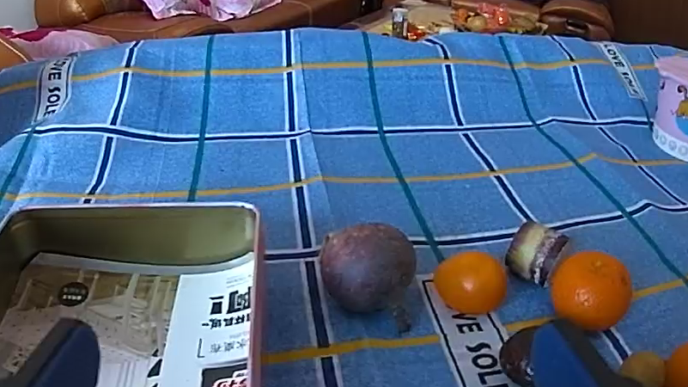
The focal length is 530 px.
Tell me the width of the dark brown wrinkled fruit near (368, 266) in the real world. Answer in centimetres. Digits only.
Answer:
4.6
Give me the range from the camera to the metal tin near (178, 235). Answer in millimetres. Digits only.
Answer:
286
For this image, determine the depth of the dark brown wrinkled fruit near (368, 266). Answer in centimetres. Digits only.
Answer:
25.0
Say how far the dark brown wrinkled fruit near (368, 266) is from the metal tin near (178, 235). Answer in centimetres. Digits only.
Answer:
10.9
